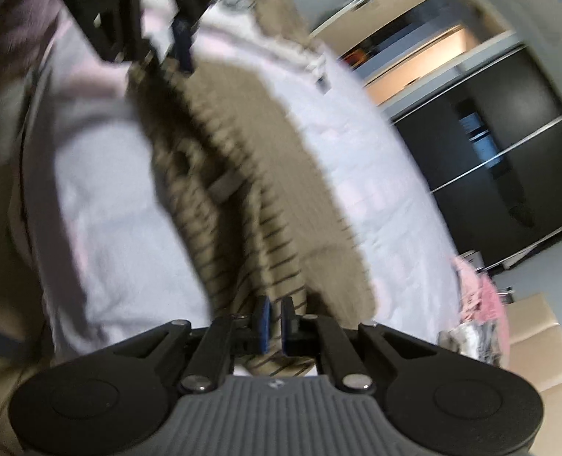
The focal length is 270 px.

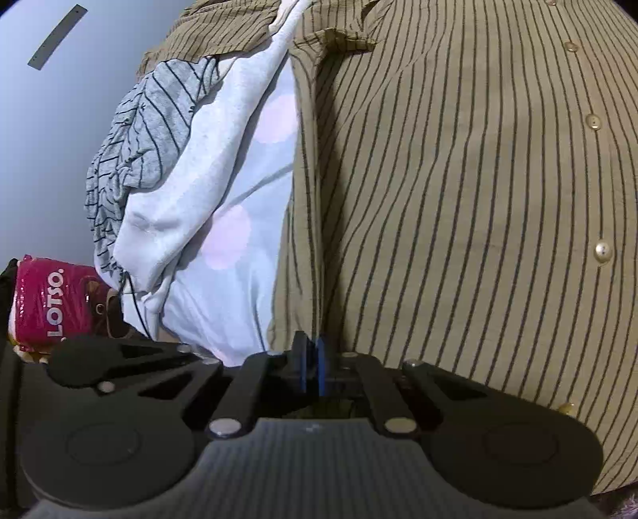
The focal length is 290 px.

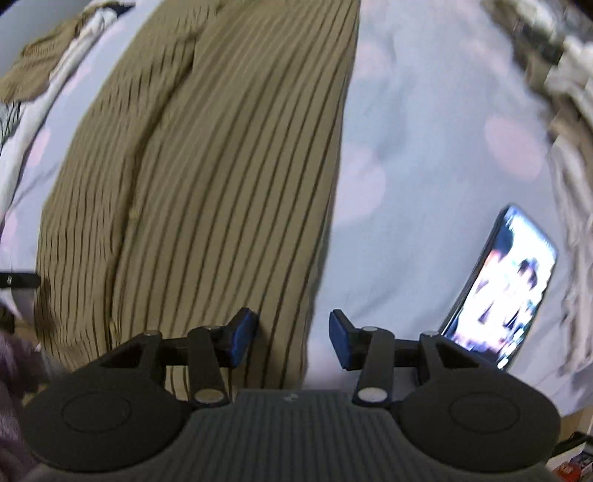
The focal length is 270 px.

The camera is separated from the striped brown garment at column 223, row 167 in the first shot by 19.1 centimeters.
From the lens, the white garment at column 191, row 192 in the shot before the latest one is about 30.1 centimeters away.
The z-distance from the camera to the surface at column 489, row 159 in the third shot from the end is 188.2 centimeters.
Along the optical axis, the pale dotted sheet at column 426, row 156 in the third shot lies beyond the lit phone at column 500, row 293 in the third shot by 4.0 centimeters.
